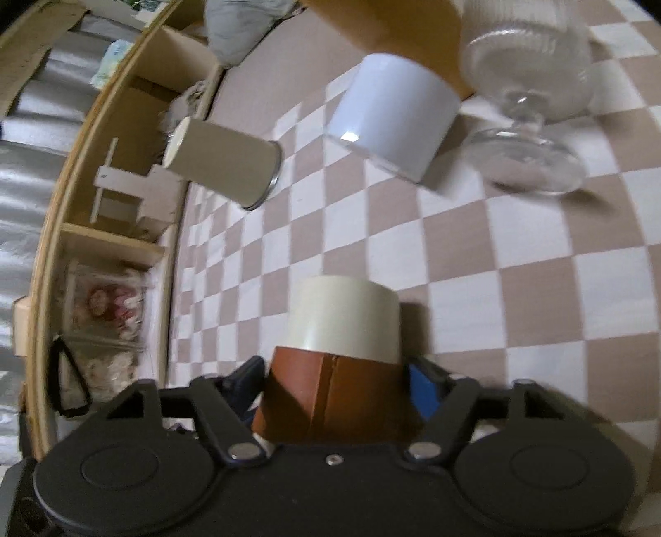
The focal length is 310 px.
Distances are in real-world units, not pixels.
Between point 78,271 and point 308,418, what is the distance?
68.1 centimetres

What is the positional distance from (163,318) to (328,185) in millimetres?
486

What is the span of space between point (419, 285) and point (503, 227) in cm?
5.7

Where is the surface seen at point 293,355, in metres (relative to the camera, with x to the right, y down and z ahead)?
(-0.017, 0.027, 0.119)

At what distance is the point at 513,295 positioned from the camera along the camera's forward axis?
0.425 ft

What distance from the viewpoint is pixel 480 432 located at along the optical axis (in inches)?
4.57

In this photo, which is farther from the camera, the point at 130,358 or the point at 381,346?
the point at 130,358

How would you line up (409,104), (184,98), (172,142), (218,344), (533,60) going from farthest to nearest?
1. (184,98)
2. (218,344)
3. (172,142)
4. (409,104)
5. (533,60)

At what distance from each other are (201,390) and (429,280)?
12.6cm

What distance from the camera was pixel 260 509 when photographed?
0.040m

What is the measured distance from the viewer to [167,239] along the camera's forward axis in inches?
23.04

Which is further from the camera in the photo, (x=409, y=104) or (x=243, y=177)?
(x=243, y=177)

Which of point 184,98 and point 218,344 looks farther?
point 184,98

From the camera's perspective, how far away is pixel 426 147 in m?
0.146

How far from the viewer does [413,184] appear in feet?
0.587

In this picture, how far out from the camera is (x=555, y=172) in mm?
104

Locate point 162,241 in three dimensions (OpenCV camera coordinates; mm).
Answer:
(-389, -102, 605)

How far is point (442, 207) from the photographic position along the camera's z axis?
0.163m

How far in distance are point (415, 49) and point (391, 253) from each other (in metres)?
0.122

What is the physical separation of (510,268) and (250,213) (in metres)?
0.260

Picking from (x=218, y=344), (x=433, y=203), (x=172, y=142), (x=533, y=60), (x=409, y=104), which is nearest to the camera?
(x=533, y=60)

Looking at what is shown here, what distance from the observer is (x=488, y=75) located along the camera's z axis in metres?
0.105

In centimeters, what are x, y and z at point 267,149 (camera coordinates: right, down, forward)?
(-7.0, -13.8, 28.4)
